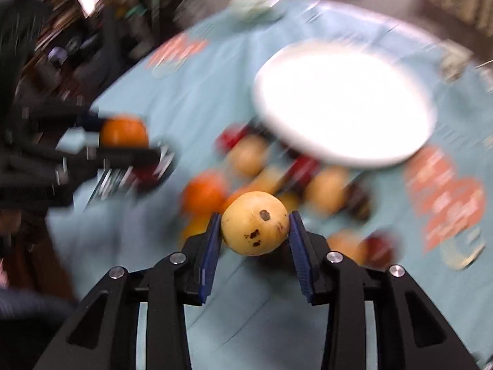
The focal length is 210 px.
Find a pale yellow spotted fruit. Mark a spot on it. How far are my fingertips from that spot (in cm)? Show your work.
Where the fingertips would meet: at (258, 222), depth ≈ 12.9 cm
Pale yellow spotted fruit: at (254, 227), depth ≈ 9.8 cm
Forward = object depth − fingertip depth = 9.8 − 12.9 = -3.1 cm
Right of the fingertips ≈ -0.2 cm
Down from the fingertips ≈ -0.6 cm
Straight-line distance = √(forward² + right² + down²) = √((-3.1)² + (-0.2)² + (-0.6)²) = 3.2 cm
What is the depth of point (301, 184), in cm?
18.9
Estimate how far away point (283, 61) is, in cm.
31.0
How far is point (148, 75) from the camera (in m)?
0.380
